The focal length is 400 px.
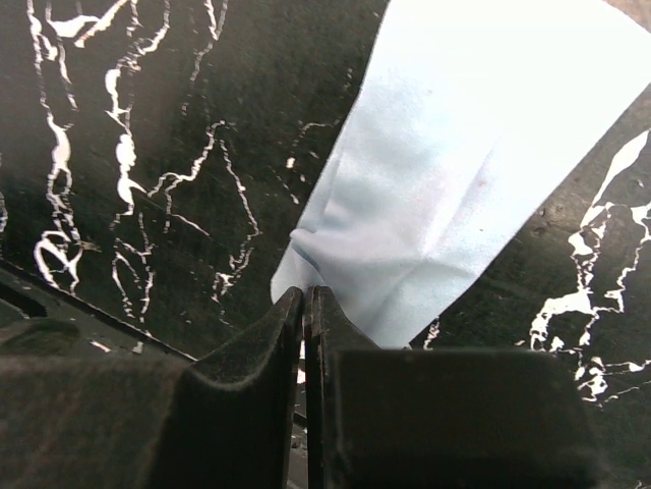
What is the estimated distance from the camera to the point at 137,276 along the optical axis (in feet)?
0.606

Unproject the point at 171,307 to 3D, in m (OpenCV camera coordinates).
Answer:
(-0.072, 0.027, 0.186)

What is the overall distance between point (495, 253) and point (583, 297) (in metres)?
0.031

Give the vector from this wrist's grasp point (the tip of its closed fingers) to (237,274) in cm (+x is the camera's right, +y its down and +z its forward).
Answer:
(-2.9, -0.6, 1.7)

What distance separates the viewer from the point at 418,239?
13.1 centimetres

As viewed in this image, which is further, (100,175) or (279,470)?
(100,175)

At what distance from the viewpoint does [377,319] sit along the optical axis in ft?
0.499

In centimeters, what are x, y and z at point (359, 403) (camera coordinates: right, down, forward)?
(0.3, 1.4, 3.6)

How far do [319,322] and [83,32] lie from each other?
13.5 centimetres

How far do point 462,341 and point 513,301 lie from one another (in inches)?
0.96

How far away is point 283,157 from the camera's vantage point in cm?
13.9

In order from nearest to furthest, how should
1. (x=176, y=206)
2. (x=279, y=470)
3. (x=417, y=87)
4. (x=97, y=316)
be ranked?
(x=279, y=470) → (x=417, y=87) → (x=176, y=206) → (x=97, y=316)

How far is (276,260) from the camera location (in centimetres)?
15.7

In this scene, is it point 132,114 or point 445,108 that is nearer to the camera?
point 445,108

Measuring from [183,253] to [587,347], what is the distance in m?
0.156

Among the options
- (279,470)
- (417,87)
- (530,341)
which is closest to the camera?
(279,470)

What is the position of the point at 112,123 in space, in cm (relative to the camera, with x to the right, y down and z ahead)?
(-8.3, -4.8, 15.4)

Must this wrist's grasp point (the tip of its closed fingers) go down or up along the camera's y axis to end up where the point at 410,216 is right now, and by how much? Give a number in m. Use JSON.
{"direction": "up", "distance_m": 0.027}

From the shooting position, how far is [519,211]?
0.395ft

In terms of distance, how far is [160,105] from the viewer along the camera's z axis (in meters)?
0.145

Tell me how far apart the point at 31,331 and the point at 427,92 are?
0.114 metres

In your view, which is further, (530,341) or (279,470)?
(530,341)

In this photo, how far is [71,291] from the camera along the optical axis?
205mm

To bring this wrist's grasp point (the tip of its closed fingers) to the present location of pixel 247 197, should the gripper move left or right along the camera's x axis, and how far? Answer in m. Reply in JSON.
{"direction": "left", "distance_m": 0.021}

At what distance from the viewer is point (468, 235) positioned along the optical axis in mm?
126

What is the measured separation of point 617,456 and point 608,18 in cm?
11.0

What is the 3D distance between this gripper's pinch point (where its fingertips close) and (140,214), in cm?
7.9
